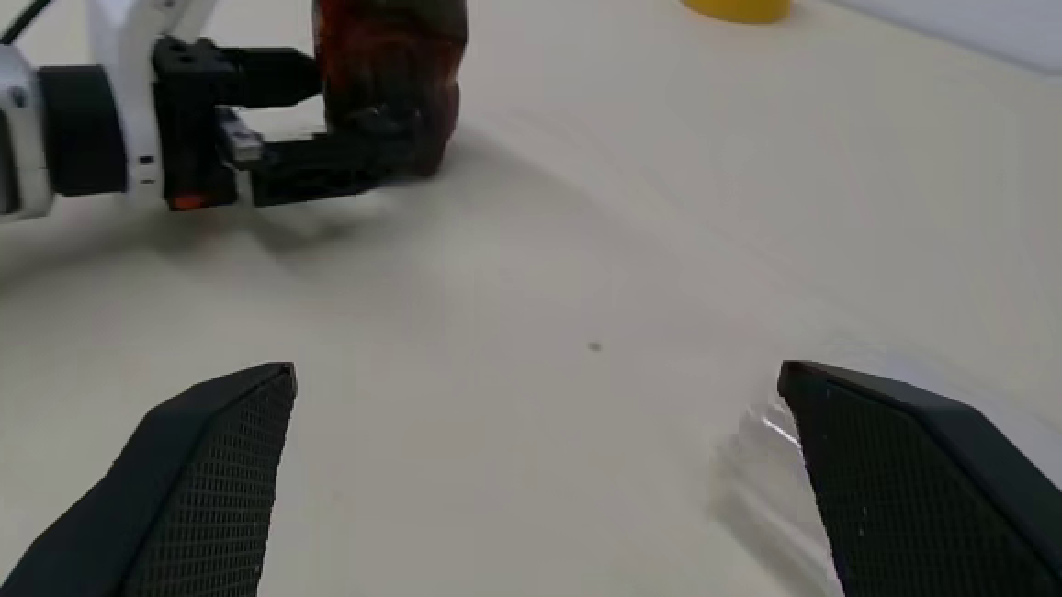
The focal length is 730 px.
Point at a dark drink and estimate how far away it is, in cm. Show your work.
Location: (392, 59)
Opposite edges: (313, 25), (467, 25)
Size in pixels = 467 - 313 = 154 px
True size ≈ 6.8 cm
Depth = focal length * true size / size in pixels = 730 * 6.8 / 154 = 32.2 cm
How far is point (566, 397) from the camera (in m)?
0.253
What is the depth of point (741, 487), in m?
0.230
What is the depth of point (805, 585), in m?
0.206
